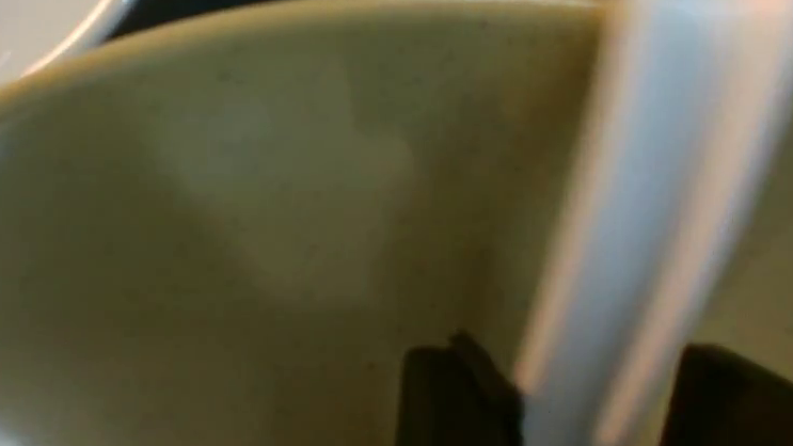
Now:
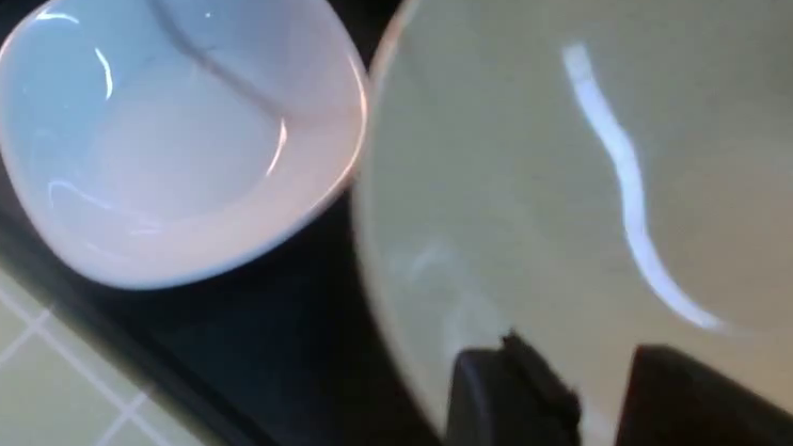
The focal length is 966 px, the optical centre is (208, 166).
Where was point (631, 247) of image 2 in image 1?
out of view
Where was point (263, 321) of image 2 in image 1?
out of view
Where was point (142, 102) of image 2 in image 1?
out of view
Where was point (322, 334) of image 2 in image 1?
out of view
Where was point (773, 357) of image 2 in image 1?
out of view
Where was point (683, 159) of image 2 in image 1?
out of view
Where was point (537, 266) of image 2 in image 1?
out of view
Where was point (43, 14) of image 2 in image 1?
out of view
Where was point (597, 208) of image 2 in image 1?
out of view
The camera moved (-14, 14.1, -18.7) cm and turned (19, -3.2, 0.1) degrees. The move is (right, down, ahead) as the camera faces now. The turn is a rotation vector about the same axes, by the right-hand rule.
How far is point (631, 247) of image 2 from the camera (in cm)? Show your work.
Same point in image 1: out of view, so can't triangulate
Estimated depth ≈ 30.0 cm
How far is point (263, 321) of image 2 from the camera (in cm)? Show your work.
Same point in image 1: out of view, so can't triangulate
Estimated depth ≈ 32.7 cm
